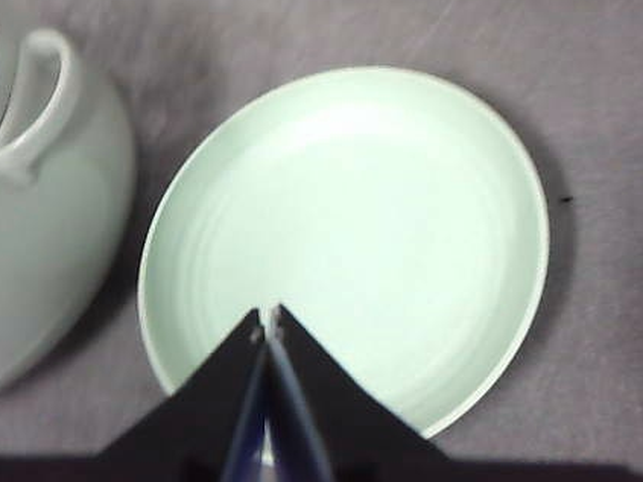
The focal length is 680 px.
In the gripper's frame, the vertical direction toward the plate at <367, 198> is down.
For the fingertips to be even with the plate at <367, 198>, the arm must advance 20.7 centimeters.
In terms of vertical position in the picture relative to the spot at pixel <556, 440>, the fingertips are further up.
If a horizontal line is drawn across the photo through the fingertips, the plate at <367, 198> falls above it.
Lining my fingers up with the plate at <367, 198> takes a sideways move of 5.0 centimeters right.
